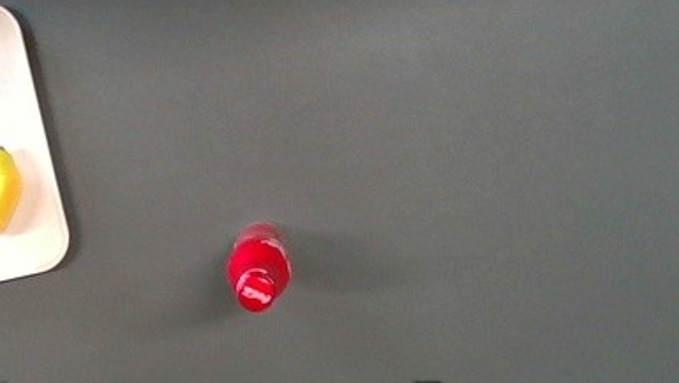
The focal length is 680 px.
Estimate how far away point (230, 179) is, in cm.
66.4
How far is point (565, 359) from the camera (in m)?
0.664
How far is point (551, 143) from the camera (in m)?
0.658
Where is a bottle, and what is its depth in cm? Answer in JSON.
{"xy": [260, 270], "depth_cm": 49.8}
